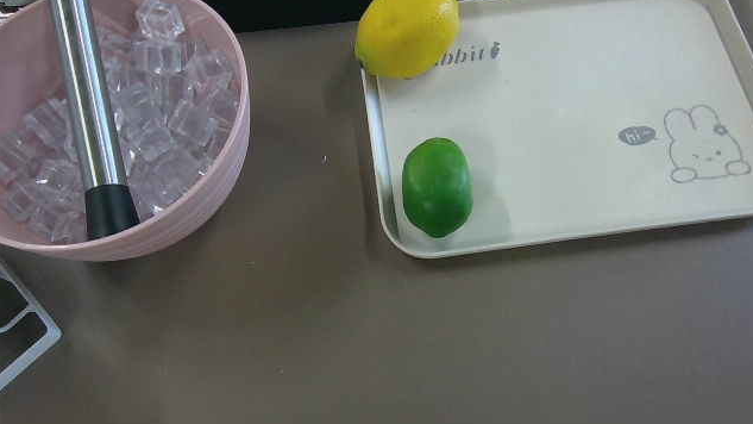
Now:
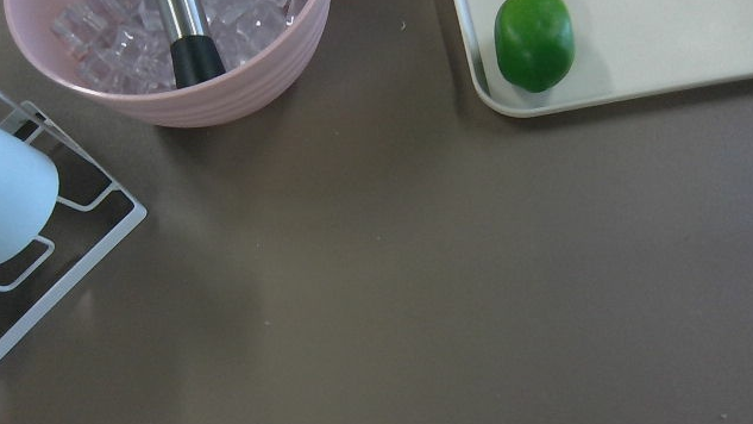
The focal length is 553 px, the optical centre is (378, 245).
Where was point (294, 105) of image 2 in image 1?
[215, 232]
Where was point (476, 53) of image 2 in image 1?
[388, 191]
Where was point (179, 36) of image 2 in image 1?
[94, 184]
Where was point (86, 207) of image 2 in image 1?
[0, 329]
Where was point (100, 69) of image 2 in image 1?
[22, 200]
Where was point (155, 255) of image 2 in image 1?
[65, 378]
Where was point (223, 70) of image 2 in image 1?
[134, 219]
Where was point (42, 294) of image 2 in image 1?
out of view
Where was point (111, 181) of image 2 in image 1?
[27, 303]
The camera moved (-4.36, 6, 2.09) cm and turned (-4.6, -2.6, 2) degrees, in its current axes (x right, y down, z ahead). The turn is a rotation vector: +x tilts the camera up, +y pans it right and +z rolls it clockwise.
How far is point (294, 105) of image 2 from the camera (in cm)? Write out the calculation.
Same point in image 1: (215, 232)
Lens distortion: small
Corrected for the turn = (215, 232) rotated by (4.6, 2.6, -2) degrees = (240, 193)
Parallax in y = 193 − 105 = 88 px
Pixels from centre = 193 − 245 = -52 px
Depth = (focal length × move down − pixels from centre × move ahead) ÷ parallax = (553 × 6 − (-52) × 2.09) ÷ 88 = (3318 − (-108.68)) ÷ 88 = 3426.68 ÷ 88 = 38.9 cm
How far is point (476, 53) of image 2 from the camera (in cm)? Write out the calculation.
Same point in image 1: (388, 191)
Lens distortion: small
Corrected for the turn = (388, 191) rotated by (4.6, 2.6, -2) degrees = (411, 145)
Parallax in y = 145 − 53 = 92 px
Pixels from centre = 145 − 245 = -100 px
Depth = (focal length × move down − pixels from centre × move ahead) ÷ parallax = (553 × 6 − (-100) × 2.09) ÷ 92 = (3318 − (-209)) ÷ 92 = 3527 ÷ 92 = 38.3 cm
